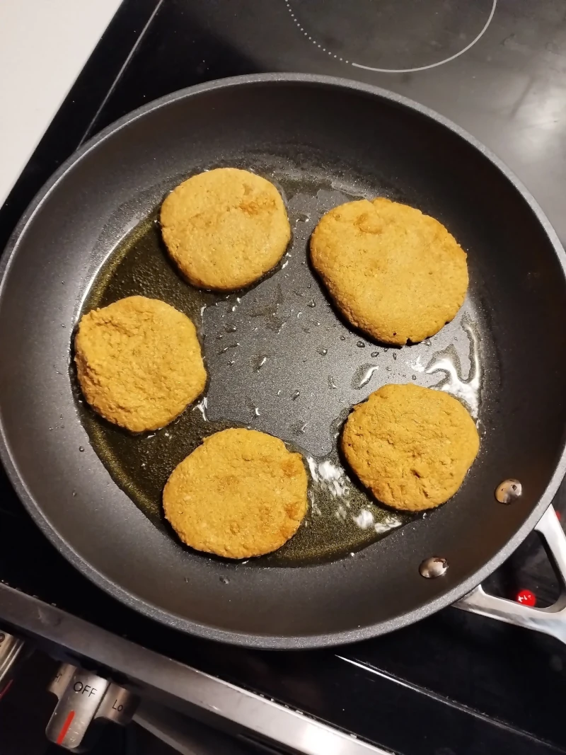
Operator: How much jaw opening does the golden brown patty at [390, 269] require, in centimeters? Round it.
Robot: Just about 9 centimeters.
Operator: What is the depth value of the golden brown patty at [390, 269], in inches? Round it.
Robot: Close to 16 inches.
